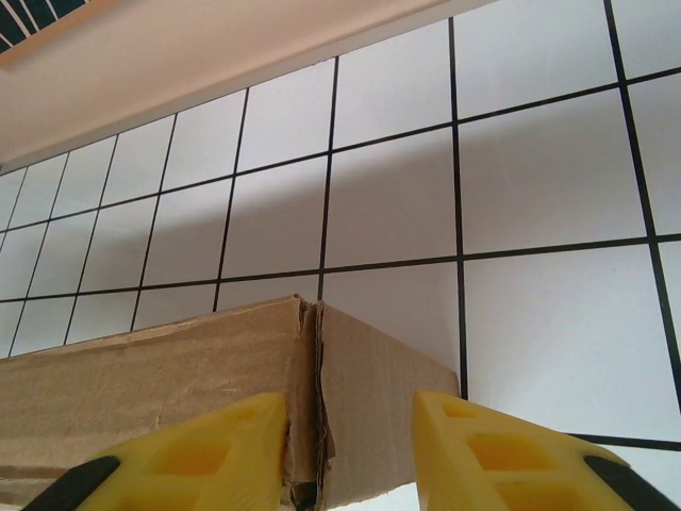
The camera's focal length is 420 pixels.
[request] Identify the one closer to the camera: pixel (163, 32) or pixel (351, 368).
[reply] pixel (351, 368)
[request] How far off is pixel (399, 246) from whoever took this picture? Report lengths in millimeters. Just the number.
[reply] 285
[request] closer one? pixel (341, 202) / pixel (401, 467)
[reply] pixel (401, 467)
[request] What's the camera's distance to pixel (349, 95)? Report lengths in millimeters. Just the number.
[reply] 348
[request] What's the distance from my viewpoint to pixel (194, 404)? Report lengths in millimeters. Just the number.
[reply] 110
